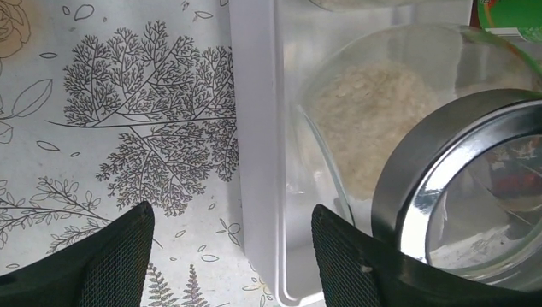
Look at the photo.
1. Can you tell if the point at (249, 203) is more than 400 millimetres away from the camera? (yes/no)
No.
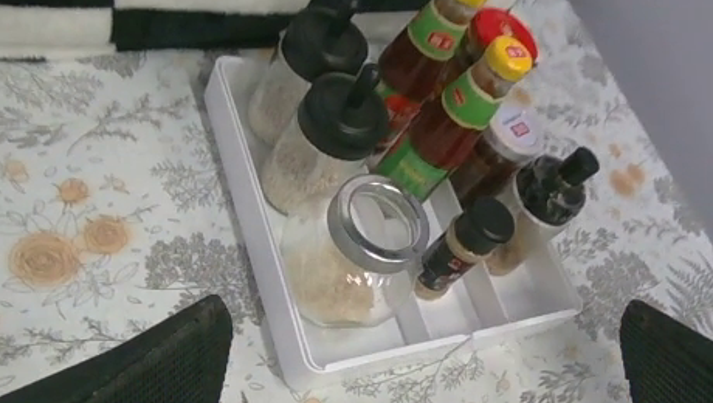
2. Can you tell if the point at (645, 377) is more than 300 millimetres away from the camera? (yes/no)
No.
